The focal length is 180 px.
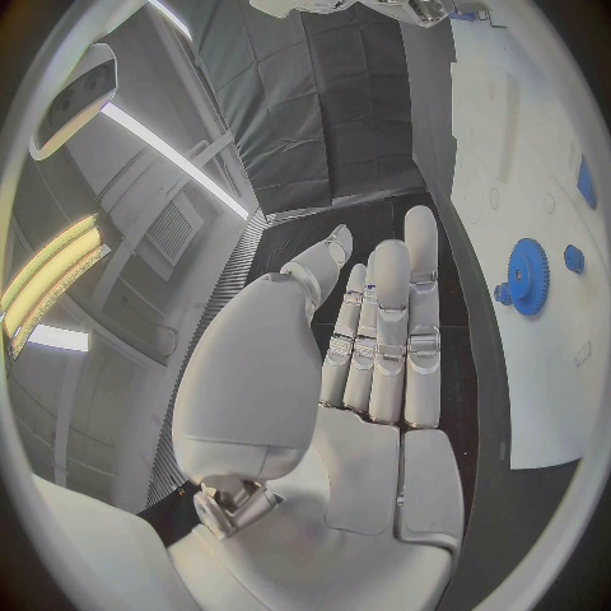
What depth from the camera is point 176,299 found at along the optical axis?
56.14 inches

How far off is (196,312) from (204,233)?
2.971 ft

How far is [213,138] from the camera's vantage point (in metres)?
1.943

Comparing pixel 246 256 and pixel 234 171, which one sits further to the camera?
pixel 234 171

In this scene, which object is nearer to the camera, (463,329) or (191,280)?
(463,329)

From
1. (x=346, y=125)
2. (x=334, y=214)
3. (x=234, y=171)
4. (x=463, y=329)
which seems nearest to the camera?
(x=463, y=329)

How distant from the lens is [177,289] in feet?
4.841

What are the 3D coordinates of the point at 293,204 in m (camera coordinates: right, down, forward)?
(-0.123, -0.668, 1.315)

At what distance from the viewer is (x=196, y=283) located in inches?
59.73

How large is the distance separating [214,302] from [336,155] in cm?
132.3

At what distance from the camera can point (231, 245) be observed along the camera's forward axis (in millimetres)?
1768

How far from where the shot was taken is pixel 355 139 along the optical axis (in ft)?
2.773

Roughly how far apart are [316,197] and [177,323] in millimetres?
1502

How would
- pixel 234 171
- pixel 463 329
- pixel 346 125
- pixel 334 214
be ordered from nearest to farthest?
pixel 463 329 → pixel 346 125 → pixel 334 214 → pixel 234 171

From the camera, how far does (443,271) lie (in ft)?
2.286

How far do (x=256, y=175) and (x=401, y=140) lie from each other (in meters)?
1.058

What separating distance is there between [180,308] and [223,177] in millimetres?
1684

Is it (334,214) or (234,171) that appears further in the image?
(234,171)

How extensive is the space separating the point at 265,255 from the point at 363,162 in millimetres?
893

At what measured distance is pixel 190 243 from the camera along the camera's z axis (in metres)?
1.664

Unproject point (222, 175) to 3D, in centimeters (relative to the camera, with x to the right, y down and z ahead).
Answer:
(-126.2, -154.0, 206.9)

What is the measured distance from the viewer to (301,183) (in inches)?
45.86

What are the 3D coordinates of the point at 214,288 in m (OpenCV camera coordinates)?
(-0.885, -0.137, 1.484)
